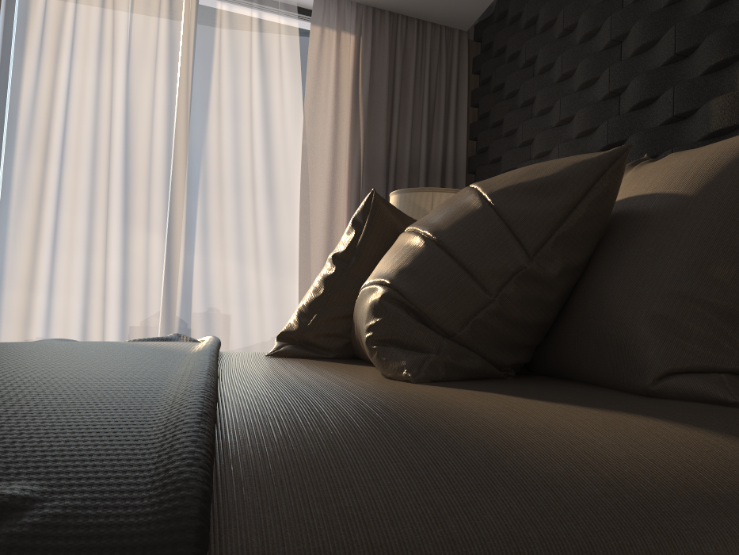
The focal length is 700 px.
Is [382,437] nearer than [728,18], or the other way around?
[382,437]

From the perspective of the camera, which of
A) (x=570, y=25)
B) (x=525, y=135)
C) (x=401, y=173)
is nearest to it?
(x=570, y=25)

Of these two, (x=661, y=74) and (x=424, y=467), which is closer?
(x=424, y=467)

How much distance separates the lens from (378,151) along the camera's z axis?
3967 mm

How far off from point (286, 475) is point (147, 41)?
3.46m

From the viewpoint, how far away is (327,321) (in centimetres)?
161

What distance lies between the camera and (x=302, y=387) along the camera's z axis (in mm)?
928

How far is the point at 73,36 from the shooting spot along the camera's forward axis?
11.6 ft

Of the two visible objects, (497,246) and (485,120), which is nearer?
(497,246)

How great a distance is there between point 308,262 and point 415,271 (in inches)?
107

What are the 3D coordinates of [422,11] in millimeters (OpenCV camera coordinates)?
(309, -1536, 4014)

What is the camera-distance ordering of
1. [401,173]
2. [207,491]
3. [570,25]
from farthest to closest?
[401,173], [570,25], [207,491]

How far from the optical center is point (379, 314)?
3.77ft

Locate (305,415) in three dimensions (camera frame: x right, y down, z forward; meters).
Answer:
(-0.06, 0.14, 0.72)

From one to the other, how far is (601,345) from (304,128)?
3.04 metres

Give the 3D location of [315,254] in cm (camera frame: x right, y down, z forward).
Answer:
(-29, -12, 386)

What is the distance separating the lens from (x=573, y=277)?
1.17 metres

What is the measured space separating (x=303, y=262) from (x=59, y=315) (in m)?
1.18

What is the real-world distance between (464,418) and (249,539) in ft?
1.03

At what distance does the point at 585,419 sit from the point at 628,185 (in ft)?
1.99

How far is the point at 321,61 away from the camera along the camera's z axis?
12.8 feet

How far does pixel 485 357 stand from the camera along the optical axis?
3.79ft

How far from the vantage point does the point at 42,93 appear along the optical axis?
3415 mm
